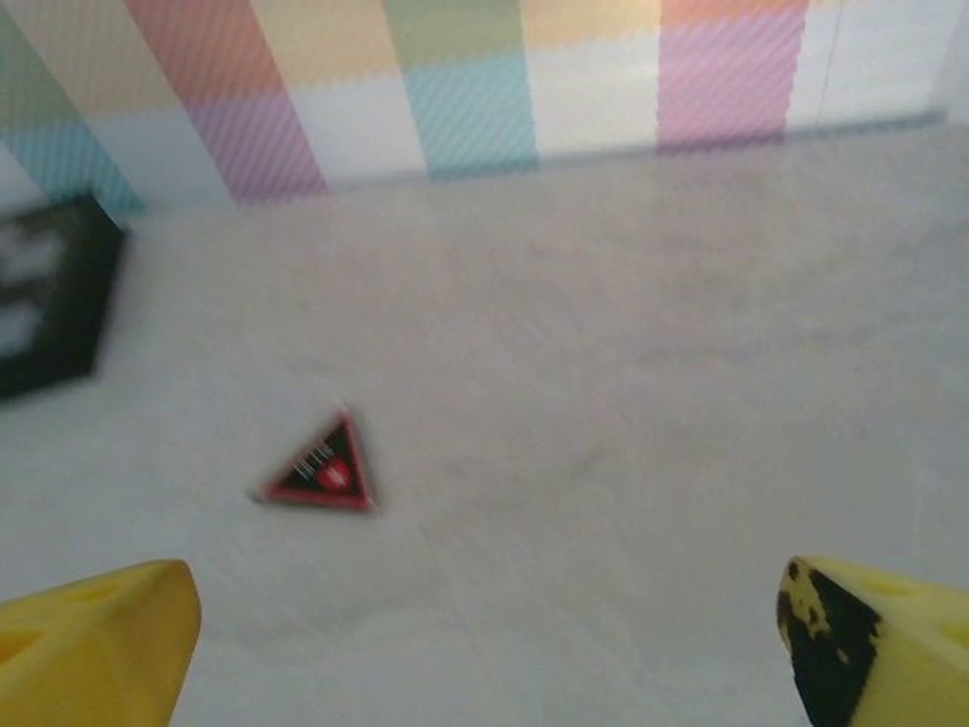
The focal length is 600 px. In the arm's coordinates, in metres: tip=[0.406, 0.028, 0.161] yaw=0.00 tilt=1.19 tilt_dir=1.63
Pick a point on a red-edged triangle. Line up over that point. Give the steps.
Red-edged triangle: at (324, 476)
Where the gripper would land: below the picture
Error right in the picture: about -0.102 m
Error up in the picture: about 0.118 m
Picture right, in the arm's axes = (cos(yaw), sin(yaw)) = (cos(0.00), sin(0.00)) = (1.000, 0.000)
Picture up, in the arm's axes = (-sin(yaw), cos(yaw)) = (0.000, 1.000)
Move = error right * picture right + error up * picture up = -0.102 * (1.000, 0.000) + 0.118 * (0.000, 1.000) = (-0.102, 0.118) m
Target = tip + move = (0.406, 0.028) + (-0.102, 0.118) = (0.304, 0.146) m
Length of the move = sqrt((-0.102)^2 + 0.118^2) = 0.156 m
Lined up to begin with (within 0.02 m)? 0.156 >= 0.02, so no
